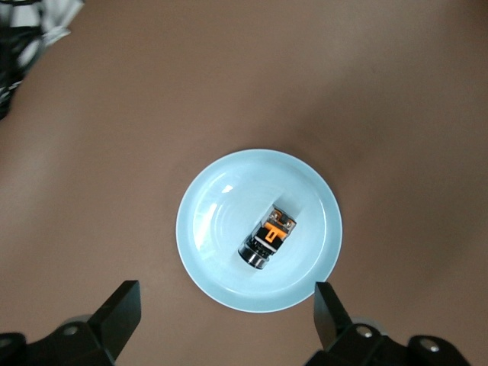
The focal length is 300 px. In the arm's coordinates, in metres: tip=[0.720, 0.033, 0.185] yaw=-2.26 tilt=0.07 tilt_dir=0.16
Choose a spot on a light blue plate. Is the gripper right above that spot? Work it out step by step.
Light blue plate: at (229, 197)
Where the gripper would land: (245, 233)
Gap right in the picture: about -0.017 m
Gap up in the picture: about 0.041 m
Picture right, in the arm's axes = (cos(yaw), sin(yaw)) = (cos(-2.26), sin(-2.26)) = (-0.636, -0.772)
Picture up, in the arm's axes = (-sin(yaw), cos(yaw)) = (0.772, -0.636)
Move = gap right * picture right + gap up * picture up = -0.017 * (-0.636, -0.772) + 0.041 * (0.772, -0.636) = (0.042, -0.013) m
Target = tip + move = (0.720, 0.033) + (0.042, -0.013) = (0.762, 0.020) m
Length of the move = sqrt(0.042^2 + (-0.013)^2) = 0.044 m
Lined up (within 0.02 m)? 0.044 >= 0.02, so no
